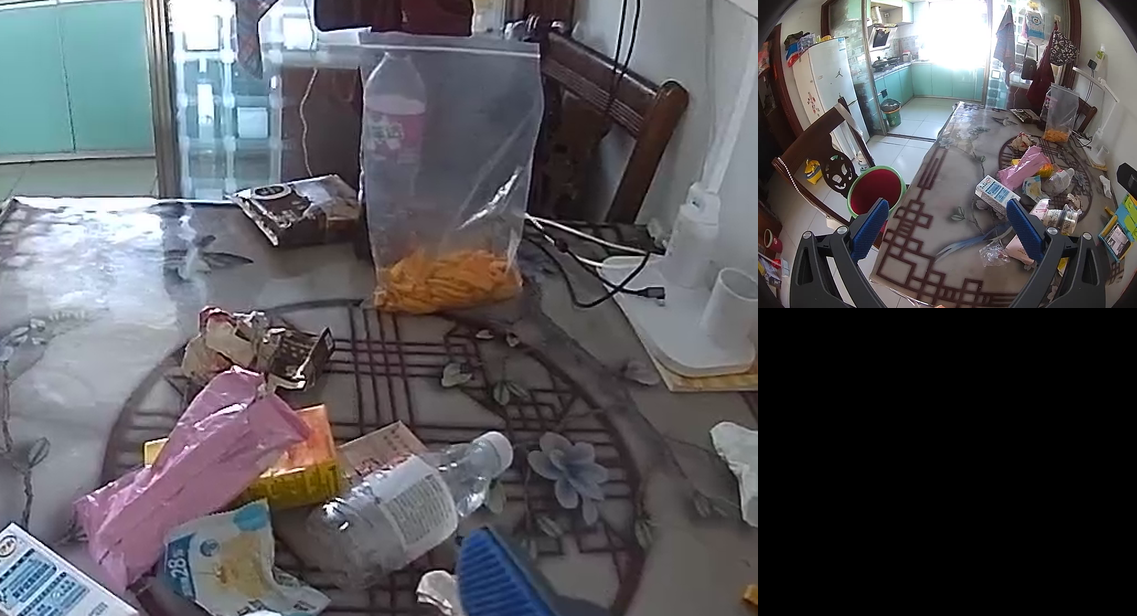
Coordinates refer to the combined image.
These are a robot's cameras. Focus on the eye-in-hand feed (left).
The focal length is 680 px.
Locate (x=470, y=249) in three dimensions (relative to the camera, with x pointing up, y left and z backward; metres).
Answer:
(0.059, -0.095, -0.688)

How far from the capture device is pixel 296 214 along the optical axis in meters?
0.763

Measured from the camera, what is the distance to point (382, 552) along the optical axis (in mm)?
405

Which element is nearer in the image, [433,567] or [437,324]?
[433,567]

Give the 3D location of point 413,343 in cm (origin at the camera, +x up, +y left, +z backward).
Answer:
(-3.2, -3.3, -64.9)

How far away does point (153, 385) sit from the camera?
0.553m

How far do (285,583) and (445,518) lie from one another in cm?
11.0

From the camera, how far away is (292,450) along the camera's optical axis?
44.3 centimetres

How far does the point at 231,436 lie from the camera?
0.419 metres

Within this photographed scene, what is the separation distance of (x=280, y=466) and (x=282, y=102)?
1000 mm

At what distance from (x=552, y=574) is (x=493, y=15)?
1084 mm

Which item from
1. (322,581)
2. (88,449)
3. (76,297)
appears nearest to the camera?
(322,581)

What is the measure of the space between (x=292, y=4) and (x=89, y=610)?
1110mm

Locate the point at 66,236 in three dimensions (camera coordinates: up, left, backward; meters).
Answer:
(0.087, 0.362, -0.735)

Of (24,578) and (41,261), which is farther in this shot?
(41,261)

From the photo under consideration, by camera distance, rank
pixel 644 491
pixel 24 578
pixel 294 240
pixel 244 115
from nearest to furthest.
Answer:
pixel 24 578, pixel 644 491, pixel 294 240, pixel 244 115

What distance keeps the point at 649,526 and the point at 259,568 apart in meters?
0.312

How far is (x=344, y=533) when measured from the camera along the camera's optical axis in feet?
1.350

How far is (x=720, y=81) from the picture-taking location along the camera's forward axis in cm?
74.4

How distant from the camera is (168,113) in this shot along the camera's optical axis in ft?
4.101

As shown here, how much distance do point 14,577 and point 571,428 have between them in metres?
0.458

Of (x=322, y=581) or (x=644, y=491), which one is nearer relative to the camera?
(x=322, y=581)

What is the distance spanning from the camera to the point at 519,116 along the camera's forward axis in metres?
0.656
